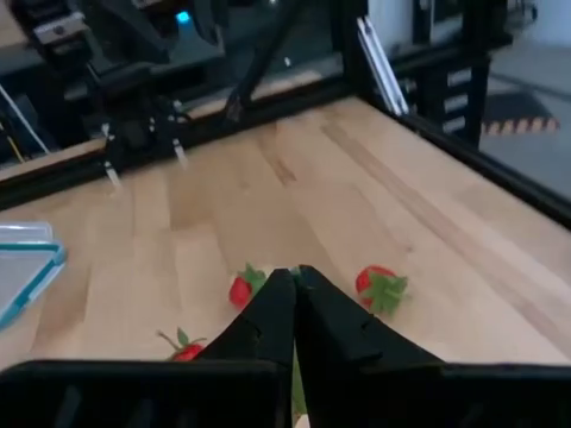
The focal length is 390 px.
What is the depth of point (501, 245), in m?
0.322
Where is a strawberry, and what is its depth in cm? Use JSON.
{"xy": [380, 285], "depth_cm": 28.0}
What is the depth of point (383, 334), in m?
0.067
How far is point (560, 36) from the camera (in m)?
2.599
